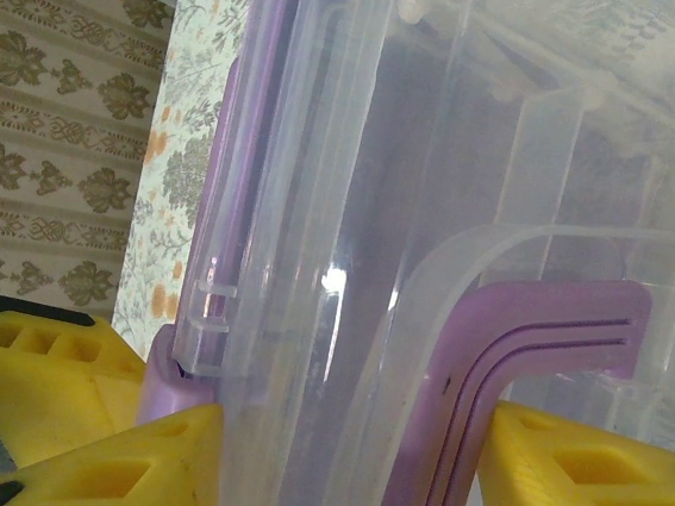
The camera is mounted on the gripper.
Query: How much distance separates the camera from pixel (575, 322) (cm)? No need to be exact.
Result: About 9 cm.
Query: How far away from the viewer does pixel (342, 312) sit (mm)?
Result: About 90 mm.
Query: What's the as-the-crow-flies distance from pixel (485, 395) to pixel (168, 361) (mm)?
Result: About 70 mm.
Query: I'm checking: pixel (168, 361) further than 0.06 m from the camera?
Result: Yep.
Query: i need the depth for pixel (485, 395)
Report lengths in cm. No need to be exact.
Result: About 8 cm.
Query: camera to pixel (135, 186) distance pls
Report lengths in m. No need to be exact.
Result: About 0.72 m.
